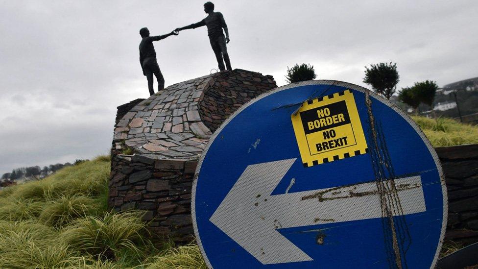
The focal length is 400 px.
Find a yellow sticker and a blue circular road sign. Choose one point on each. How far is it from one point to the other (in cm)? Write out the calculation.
Yellow sticker: pixel (329, 129), depth ≈ 96.5 cm
Blue circular road sign: pixel (319, 184), depth ≈ 95.0 cm
Offset in the image plane ≈ 13.4 cm
Depth offset = 96.5 − 95.0 = 1.5 cm
Distance = √(offset in the image plane² + depth offset²) = √(13.4² + 1.5²) = 13.5 cm
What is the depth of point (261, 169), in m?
0.98
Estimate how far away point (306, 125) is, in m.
0.97
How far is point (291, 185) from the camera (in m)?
0.96
